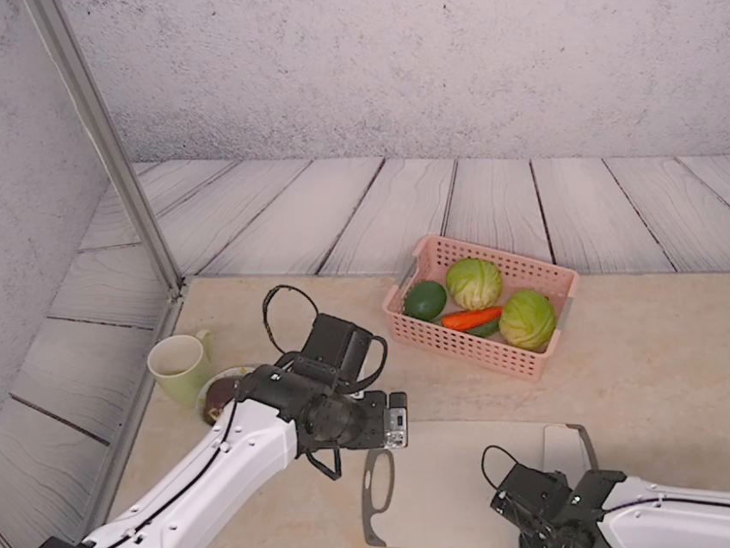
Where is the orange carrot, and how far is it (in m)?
(460, 322), 1.129 m
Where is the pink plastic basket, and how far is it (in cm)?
(435, 256), 122.1 cm
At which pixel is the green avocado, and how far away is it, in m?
(424, 299), 1.144 m
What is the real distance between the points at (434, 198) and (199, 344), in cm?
45.9
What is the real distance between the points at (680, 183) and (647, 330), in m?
0.259
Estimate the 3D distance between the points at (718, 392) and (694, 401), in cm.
4.8
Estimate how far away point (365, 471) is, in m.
0.971
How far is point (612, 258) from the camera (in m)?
1.245
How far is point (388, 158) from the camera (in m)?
1.083
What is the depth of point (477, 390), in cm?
107.6
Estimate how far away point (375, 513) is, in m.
0.932
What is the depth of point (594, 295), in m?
1.224
